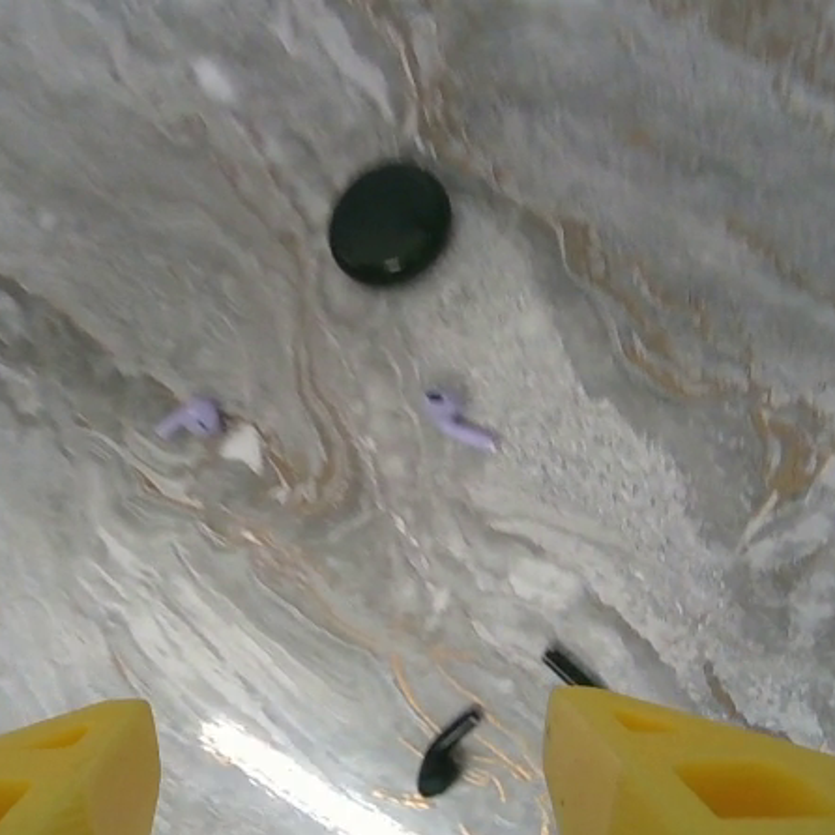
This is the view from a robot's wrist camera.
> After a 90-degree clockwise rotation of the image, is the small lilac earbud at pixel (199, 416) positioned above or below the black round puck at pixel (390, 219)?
above
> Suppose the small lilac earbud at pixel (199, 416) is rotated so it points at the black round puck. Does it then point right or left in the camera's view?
right
